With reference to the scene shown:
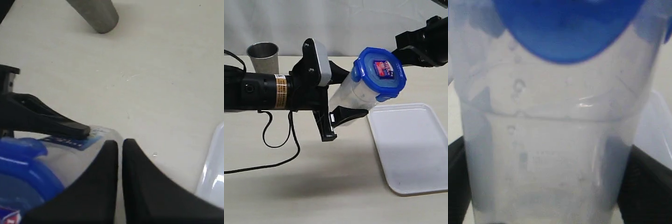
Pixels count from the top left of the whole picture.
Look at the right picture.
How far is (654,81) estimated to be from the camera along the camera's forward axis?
0.41 meters

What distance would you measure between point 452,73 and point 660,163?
676 mm

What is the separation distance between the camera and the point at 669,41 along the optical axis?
483mm

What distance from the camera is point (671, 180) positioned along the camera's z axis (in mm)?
79

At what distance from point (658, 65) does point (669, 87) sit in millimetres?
68

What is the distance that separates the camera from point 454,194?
89 mm

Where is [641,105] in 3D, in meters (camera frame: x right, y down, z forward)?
(0.131, -0.010, 0.377)

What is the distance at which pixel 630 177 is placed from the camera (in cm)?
9.8

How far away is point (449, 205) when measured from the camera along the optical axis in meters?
0.08

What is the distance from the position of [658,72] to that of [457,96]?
458 millimetres

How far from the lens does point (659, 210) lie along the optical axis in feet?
0.25

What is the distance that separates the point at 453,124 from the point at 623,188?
45.5 cm

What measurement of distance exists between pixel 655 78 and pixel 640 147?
0.15m

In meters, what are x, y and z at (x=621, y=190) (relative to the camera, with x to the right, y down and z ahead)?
(0.027, 0.035, 0.107)

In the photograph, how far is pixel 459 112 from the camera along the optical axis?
0.51 metres

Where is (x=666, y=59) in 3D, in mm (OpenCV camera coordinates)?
(201, -100, 445)

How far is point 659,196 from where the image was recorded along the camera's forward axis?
0.07 metres
